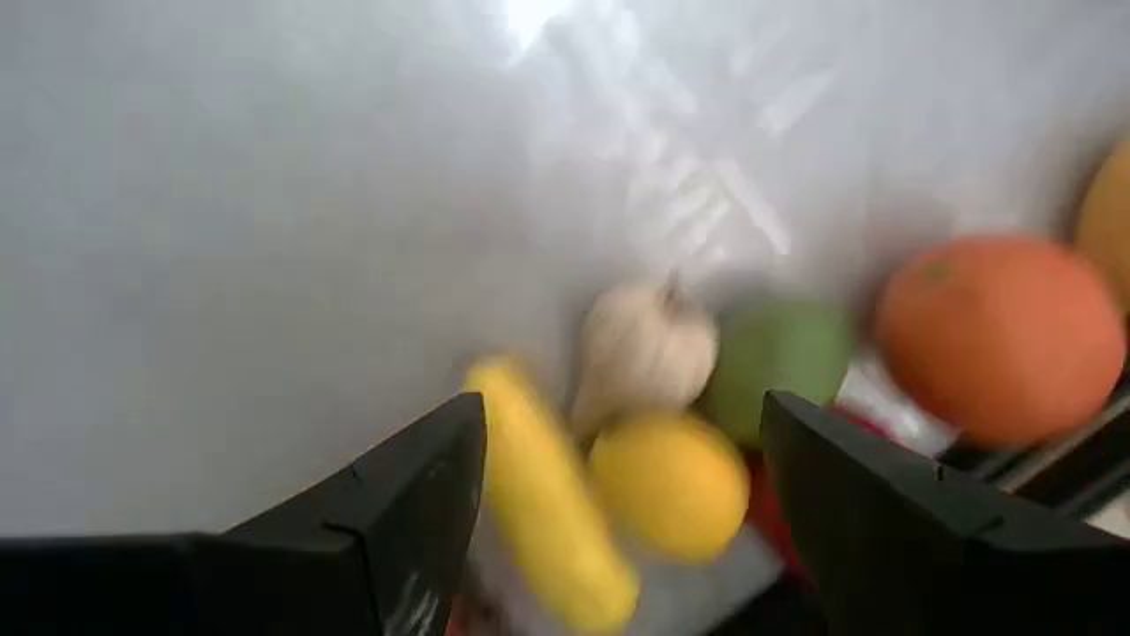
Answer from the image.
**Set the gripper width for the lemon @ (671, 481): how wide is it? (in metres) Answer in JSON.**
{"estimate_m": 0.062}

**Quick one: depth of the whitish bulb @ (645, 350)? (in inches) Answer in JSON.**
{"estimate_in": 7.6}

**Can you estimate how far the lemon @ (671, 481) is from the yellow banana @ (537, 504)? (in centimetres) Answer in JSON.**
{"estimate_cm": 4.9}

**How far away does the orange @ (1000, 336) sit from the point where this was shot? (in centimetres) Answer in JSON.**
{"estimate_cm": 19.3}

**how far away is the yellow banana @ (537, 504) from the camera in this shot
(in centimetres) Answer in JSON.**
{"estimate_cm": 20.8}

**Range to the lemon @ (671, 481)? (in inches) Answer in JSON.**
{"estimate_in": 8.0}

